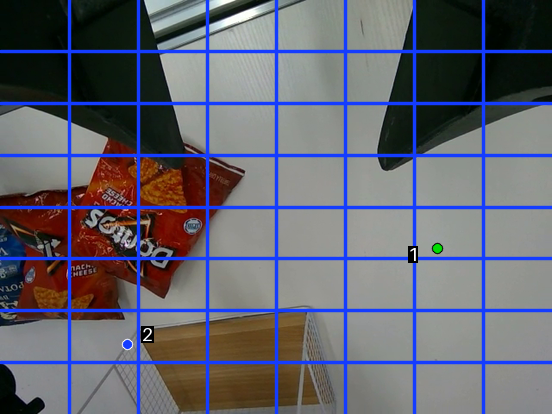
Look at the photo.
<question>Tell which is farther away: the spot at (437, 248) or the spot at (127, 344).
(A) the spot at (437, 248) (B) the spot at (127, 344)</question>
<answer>(B)</answer>
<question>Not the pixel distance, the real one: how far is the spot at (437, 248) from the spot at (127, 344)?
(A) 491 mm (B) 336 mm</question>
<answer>(A)</answer>
